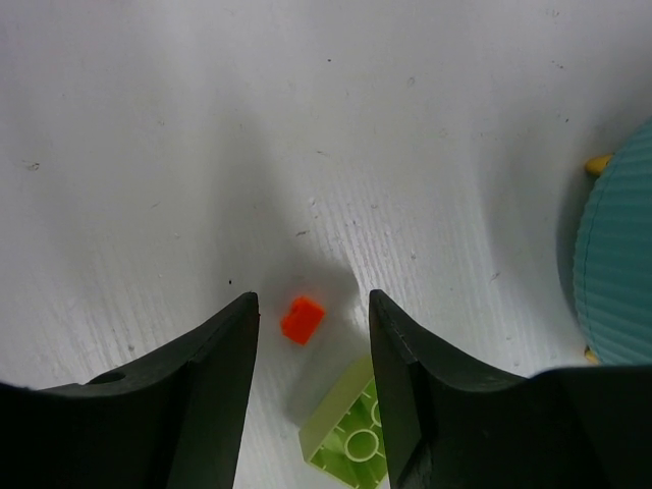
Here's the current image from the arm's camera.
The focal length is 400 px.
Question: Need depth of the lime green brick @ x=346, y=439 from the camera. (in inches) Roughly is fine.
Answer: approximately 6 inches

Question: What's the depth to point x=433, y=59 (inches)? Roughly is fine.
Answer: approximately 6 inches

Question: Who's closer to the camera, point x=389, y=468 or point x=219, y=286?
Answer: point x=389, y=468

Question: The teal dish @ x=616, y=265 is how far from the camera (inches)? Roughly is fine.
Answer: approximately 6 inches

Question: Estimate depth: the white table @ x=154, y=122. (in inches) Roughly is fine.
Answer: approximately 6 inches

